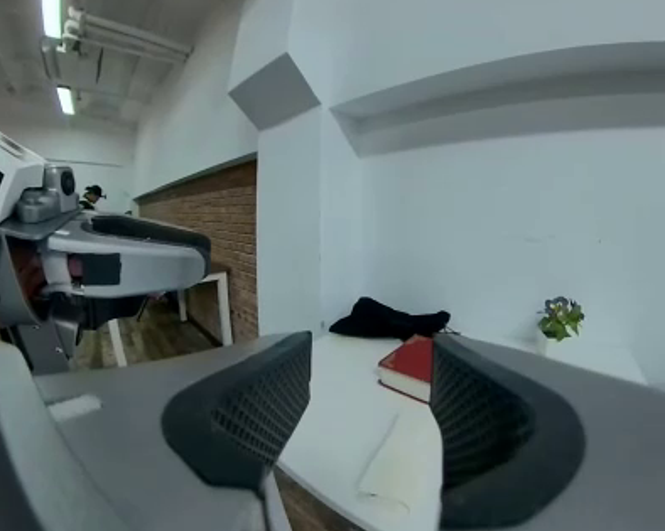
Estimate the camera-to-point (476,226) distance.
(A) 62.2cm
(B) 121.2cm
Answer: A
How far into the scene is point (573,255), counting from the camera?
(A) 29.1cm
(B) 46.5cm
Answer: B
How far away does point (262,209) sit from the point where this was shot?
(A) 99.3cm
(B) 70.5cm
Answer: A
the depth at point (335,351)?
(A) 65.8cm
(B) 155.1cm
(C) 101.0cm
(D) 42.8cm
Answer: A
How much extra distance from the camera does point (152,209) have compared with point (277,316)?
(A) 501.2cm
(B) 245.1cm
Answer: B
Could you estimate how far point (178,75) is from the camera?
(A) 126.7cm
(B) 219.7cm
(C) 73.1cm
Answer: B
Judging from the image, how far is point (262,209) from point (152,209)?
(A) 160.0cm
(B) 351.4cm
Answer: B
